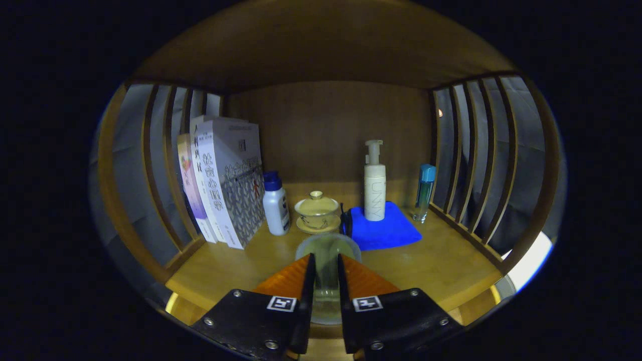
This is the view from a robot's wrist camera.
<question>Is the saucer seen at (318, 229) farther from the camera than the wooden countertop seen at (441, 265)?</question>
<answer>yes</answer>
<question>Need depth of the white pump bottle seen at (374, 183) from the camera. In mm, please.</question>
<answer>That's 299 millimetres.</answer>
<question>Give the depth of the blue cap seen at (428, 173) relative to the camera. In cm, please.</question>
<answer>It's about 28.0 centimetres away.</answer>
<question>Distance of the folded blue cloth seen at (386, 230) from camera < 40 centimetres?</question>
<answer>yes</answer>
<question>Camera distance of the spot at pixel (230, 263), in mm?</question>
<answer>Its depth is about 209 millimetres.</answer>
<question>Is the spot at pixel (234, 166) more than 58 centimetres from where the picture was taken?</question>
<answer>no</answer>
